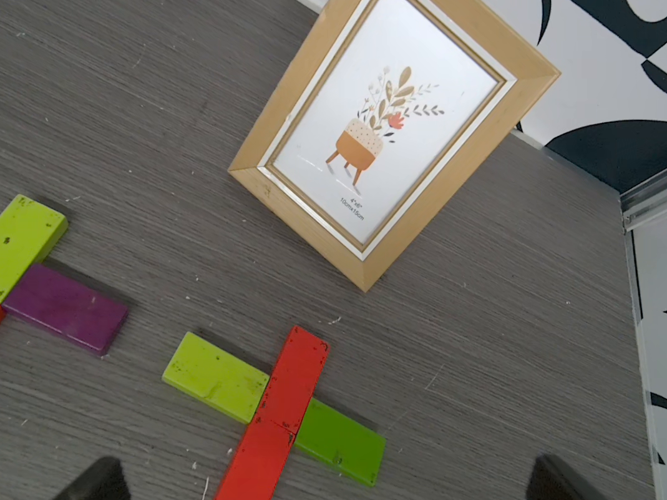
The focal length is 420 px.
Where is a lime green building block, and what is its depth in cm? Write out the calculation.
Position in the image: (205, 372)
Edge pixels: (174, 355), (259, 400)
Size in the image = sqrt((259 - 174)^2 + (400 - 355)^2) = 96 px
Real size: about 5.9 cm
Depth = focal length * real size / size in the image = 420 * 5.9 / 96 = 25.8 cm
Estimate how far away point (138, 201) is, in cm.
30.3
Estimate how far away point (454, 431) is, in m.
0.32
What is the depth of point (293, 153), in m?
0.32
